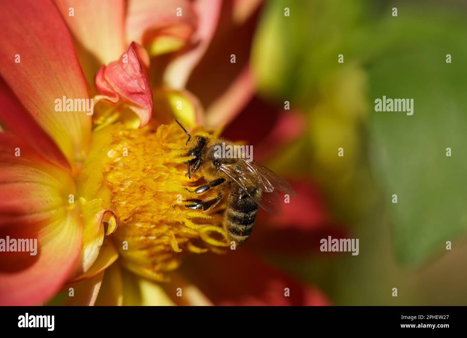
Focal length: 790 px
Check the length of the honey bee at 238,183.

0.016 meters.

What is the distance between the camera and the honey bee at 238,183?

0.085 meters.

